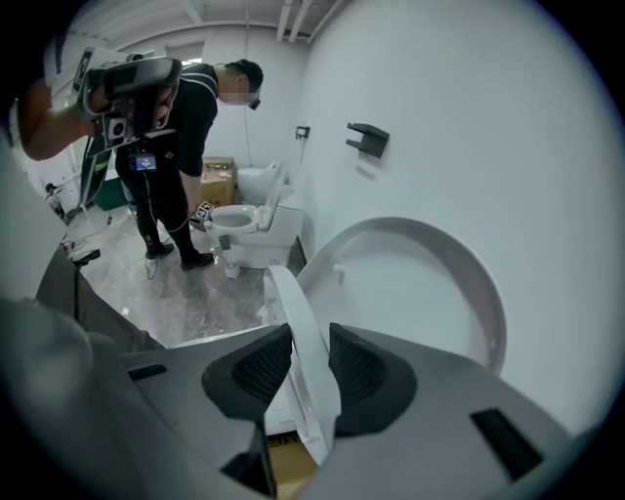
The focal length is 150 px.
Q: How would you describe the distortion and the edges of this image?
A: Fisheye distortion with dark, vignetted corners
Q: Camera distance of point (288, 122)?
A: 1669 millimeters
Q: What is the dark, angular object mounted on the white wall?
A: A toilet paper holder or small wall bracket
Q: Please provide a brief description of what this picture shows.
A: A wide-angle view from a gripper shows its two dark-tipped jaws around a white toilet seat or lid, while a person dressed in black stands near another white toilet in a white-walled room.
